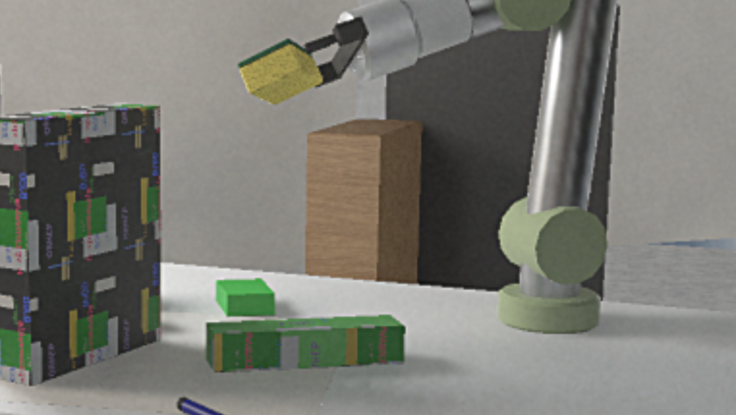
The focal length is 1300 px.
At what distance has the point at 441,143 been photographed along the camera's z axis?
286.7 cm

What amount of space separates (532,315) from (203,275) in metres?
0.466

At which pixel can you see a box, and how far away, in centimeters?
(70, 238), 121.4 centimeters

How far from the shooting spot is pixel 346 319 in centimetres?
131.5

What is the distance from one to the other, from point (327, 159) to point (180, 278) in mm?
953

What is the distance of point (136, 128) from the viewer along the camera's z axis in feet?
4.233

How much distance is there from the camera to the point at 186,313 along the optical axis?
4.858 ft

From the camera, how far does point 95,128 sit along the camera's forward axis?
4.045 feet

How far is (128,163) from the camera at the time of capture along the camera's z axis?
1.284 meters

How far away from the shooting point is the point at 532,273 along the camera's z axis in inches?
57.51

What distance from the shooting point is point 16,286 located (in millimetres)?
1175

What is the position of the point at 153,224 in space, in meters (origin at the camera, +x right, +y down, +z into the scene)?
(-0.221, 0.018, 1.331)

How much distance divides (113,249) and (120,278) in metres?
0.034

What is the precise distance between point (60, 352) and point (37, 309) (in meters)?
0.058

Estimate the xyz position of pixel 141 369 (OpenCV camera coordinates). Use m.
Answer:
(-0.220, 0.159, 1.251)
